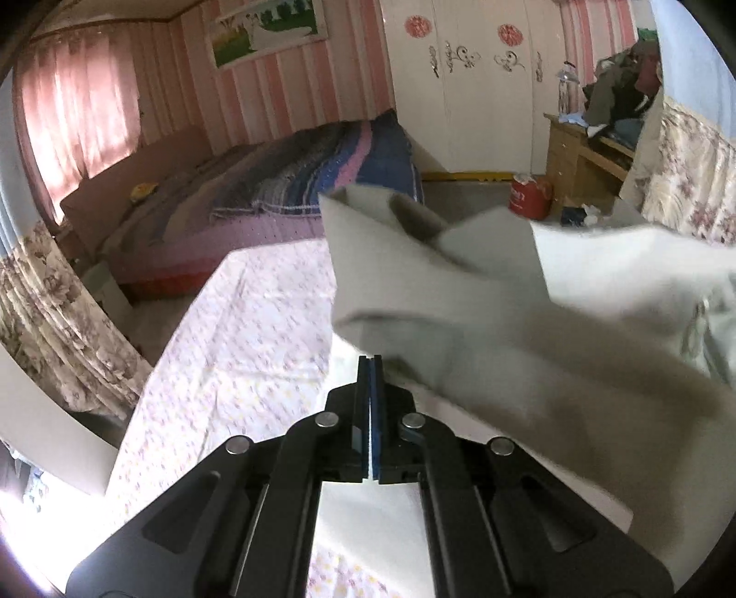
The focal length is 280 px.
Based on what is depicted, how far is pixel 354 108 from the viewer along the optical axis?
95.76 inches

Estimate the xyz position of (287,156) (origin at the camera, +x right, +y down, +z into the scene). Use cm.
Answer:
(-51.6, -87.8, 160.9)

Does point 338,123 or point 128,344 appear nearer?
point 128,344

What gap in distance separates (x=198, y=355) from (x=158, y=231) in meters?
1.506

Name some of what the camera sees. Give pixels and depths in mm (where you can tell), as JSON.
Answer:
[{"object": "pink flowered cloth", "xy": [239, 331], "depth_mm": 248}, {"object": "striped blanket", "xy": [313, 175], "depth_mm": 1180}, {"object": "large pale grey-white garment", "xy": [483, 295]}, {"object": "red container", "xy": [529, 195], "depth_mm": 1602}, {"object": "white wardrobe", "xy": [469, 91], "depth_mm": 1753}]

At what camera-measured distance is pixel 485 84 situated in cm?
168.2

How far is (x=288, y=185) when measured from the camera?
1.122 m

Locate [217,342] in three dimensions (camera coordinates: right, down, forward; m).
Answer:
(-0.144, 0.045, 0.242)

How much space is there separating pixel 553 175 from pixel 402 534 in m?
2.159

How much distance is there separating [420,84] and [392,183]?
4.890ft

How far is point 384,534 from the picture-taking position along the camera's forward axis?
0.376ft

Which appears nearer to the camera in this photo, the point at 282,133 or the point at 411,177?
the point at 411,177

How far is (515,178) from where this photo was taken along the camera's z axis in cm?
168.0

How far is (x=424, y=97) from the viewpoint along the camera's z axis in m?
1.845

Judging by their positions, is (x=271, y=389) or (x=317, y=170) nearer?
(x=271, y=389)

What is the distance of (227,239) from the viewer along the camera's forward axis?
1200 mm

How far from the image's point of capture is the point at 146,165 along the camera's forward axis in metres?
1.804

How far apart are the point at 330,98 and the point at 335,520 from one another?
3.096 metres
